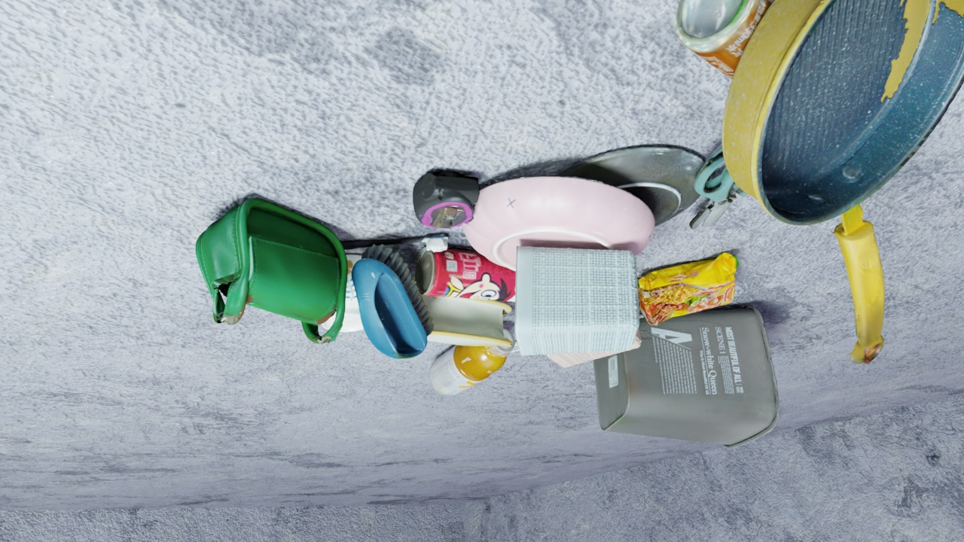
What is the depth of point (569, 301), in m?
0.615
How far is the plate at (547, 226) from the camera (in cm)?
68.3
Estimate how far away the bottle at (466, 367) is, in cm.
104.6
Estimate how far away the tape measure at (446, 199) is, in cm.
62.9
